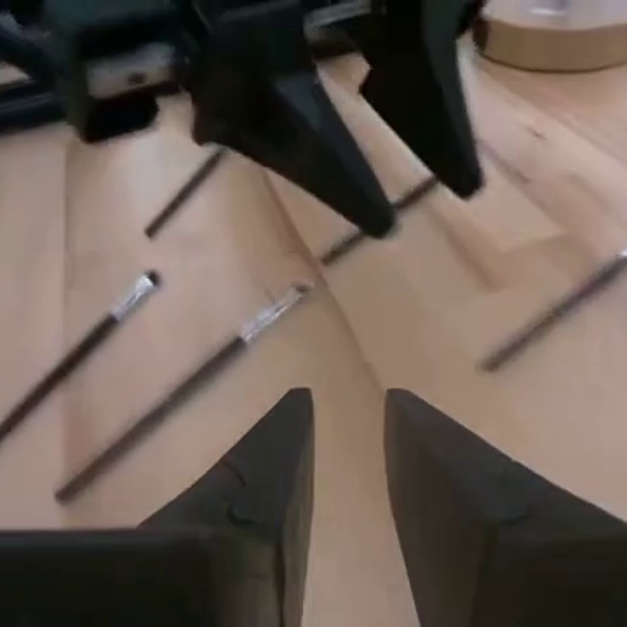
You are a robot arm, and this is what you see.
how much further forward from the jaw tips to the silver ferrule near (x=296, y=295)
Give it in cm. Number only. 18.2
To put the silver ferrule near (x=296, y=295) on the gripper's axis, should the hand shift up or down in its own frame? down
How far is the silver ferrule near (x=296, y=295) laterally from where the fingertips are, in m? 0.011 to the left
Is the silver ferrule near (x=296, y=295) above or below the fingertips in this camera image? above
